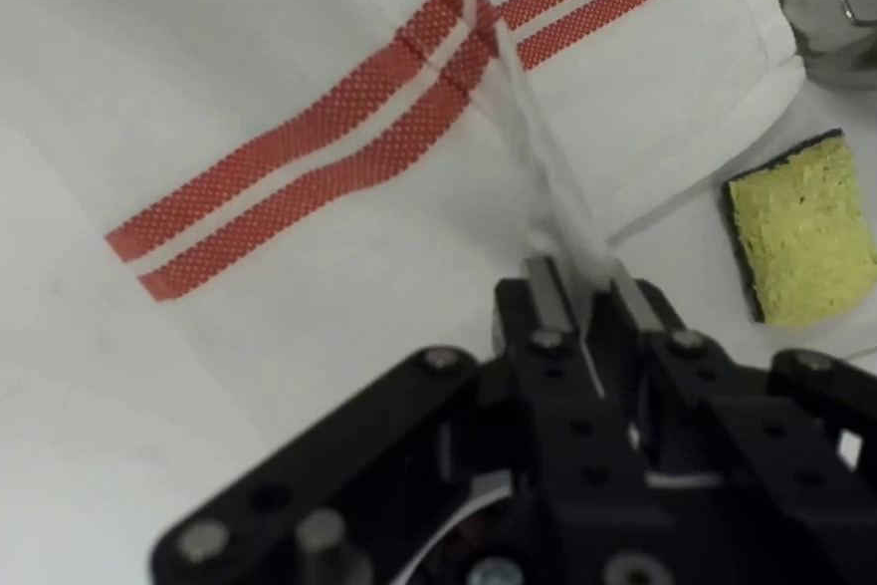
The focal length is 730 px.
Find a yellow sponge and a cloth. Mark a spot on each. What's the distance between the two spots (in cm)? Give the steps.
Yellow sponge: at (805, 231), depth ≈ 28.5 cm
Cloth: at (367, 257), depth ≈ 25.7 cm
Offset in the image plane ≈ 16.8 cm
Depth offset = 28.5 - 25.7 = 2.8 cm
Total distance = √(offset in the image plane² + depth offset²) = √(16.8² + 2.8²) = 17.0 cm
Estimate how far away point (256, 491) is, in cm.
9.0
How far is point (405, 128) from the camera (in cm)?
25.0
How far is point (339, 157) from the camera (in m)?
0.248
